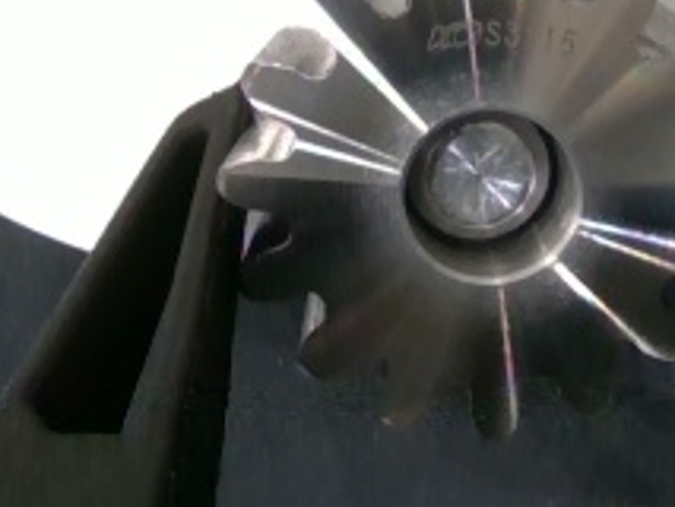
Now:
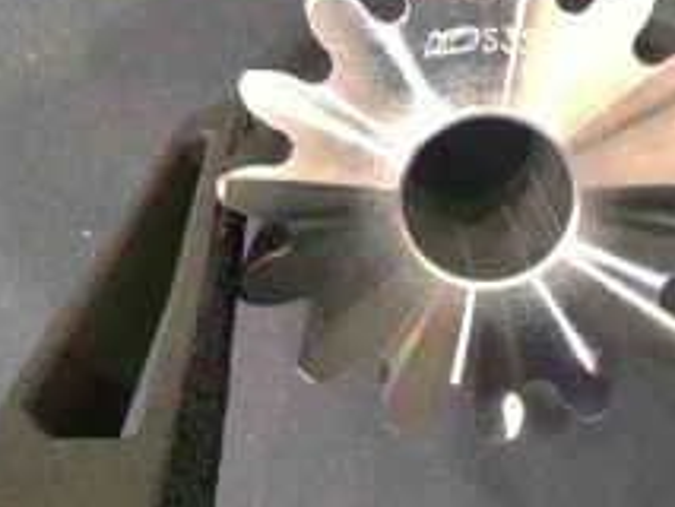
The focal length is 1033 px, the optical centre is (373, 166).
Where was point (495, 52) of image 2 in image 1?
moved
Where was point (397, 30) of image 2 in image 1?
moved
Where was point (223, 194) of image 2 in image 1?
on the gripper
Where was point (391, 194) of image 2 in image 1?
moved
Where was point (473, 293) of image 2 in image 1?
moved
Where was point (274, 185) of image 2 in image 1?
moved
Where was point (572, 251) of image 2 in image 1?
moved
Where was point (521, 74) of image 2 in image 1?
moved
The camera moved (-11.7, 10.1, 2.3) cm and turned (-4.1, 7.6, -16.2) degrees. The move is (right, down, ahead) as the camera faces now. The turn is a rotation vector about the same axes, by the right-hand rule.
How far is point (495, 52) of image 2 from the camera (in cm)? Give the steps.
In image 1: it moved, so can't triangulate
Depth by eye: about 9.7 cm
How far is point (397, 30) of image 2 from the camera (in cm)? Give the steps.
In image 1: it moved, so can't triangulate
Depth by eye: about 9.8 cm
